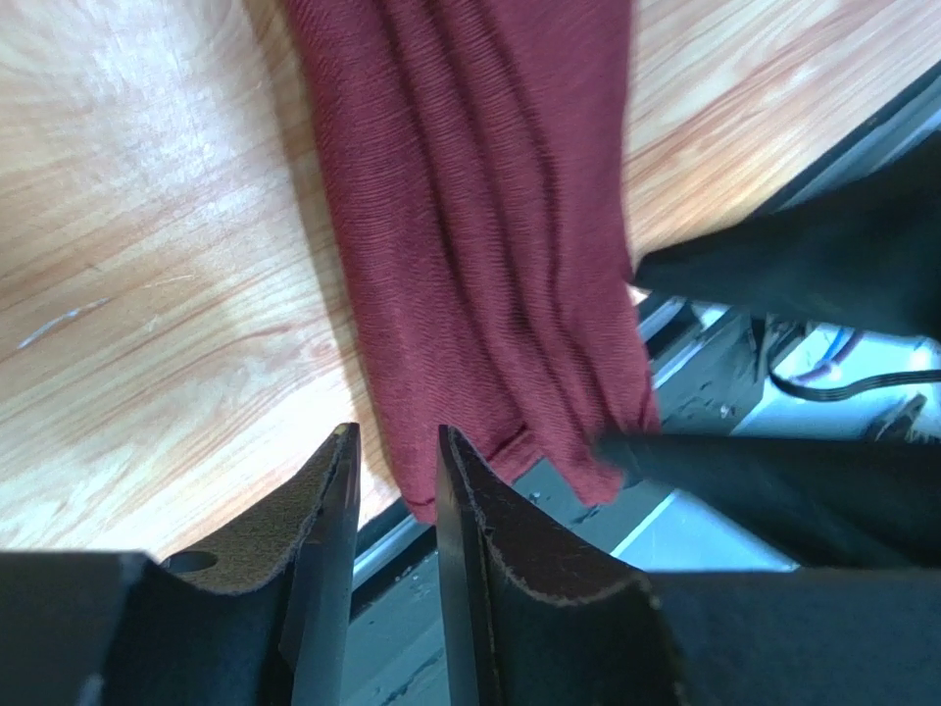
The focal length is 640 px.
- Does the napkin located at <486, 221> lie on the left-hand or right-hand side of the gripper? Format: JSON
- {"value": "right"}
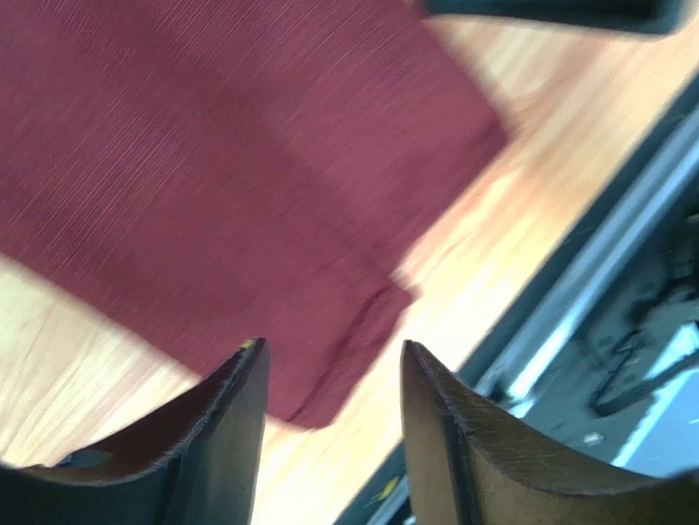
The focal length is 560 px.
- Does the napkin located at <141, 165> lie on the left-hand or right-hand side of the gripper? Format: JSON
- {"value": "left"}
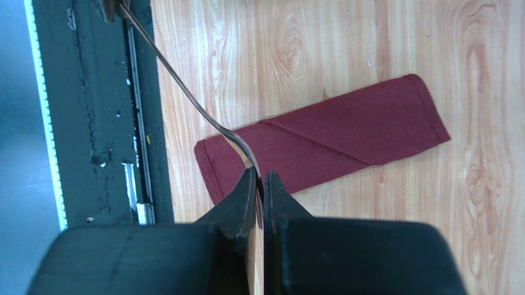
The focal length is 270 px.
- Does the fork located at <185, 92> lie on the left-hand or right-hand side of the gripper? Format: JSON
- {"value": "left"}
